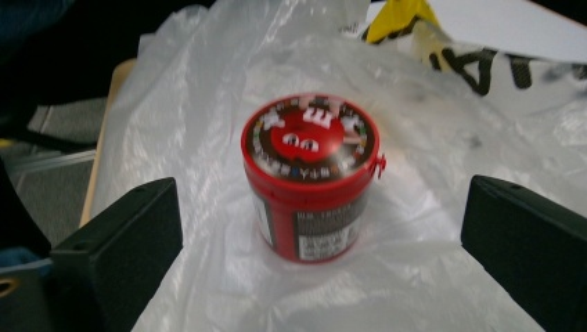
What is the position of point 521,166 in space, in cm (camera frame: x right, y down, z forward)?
(16.6, 0.1, 21.8)

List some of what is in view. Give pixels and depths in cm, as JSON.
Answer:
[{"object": "tub", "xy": [312, 174], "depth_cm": 12.5}]

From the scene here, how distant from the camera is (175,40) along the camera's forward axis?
0.353 m

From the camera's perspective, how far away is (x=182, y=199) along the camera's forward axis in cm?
20.7

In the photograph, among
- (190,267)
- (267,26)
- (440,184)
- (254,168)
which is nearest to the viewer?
(254,168)

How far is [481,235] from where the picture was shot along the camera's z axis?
0.083m

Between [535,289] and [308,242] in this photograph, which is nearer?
[535,289]

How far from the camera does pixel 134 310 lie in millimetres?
66

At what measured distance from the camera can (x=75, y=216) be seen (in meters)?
1.002

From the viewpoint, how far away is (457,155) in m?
0.226

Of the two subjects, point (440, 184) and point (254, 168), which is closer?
point (254, 168)

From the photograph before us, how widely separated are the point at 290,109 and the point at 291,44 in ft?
0.669

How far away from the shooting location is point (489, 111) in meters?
0.252

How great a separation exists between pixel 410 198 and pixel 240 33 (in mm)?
264

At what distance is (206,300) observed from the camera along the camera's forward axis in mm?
164

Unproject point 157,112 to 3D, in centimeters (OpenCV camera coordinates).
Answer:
(-12.4, -4.8, 27.3)

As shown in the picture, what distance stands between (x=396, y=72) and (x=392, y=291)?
0.663 ft
